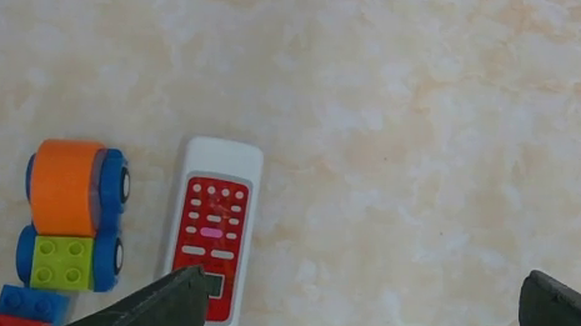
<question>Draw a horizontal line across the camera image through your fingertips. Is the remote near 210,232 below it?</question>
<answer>no</answer>
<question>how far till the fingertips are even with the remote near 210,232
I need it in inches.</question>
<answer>5.7</answer>
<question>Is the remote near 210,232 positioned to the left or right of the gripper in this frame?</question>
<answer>left</answer>
